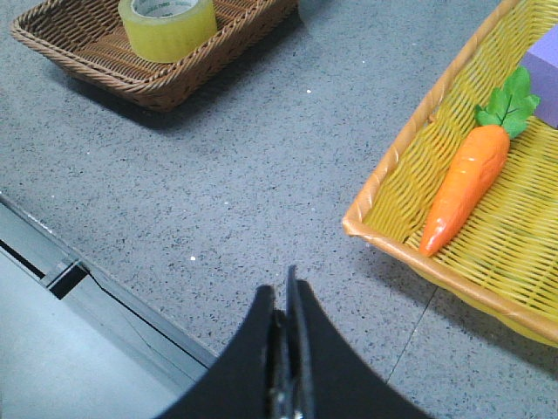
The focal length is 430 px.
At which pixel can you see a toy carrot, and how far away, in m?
[462,187], 0.342 m

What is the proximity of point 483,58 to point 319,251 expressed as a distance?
0.812 feet

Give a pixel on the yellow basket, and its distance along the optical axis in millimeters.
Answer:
[392, 187], 323 millimeters

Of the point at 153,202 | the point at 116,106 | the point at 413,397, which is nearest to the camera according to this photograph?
the point at 413,397

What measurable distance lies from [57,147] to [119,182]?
94 mm

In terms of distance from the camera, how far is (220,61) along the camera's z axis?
47.8 centimetres

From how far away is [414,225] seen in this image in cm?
34.3

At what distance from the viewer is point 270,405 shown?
6.8cm

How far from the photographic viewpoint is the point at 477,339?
0.995 ft

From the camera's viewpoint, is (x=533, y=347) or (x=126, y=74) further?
(x=126, y=74)

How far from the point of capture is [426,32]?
544 millimetres

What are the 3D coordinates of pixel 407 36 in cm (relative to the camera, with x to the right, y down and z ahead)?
(16.5, -20.4, 54.2)

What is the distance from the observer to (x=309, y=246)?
1.179 feet

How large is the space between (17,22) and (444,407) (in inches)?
22.29

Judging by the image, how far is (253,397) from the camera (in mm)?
66

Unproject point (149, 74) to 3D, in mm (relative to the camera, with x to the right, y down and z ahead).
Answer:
(-149, -146, 506)

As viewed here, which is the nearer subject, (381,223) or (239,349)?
(239,349)

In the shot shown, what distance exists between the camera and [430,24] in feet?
1.823

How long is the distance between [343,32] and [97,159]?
341 mm
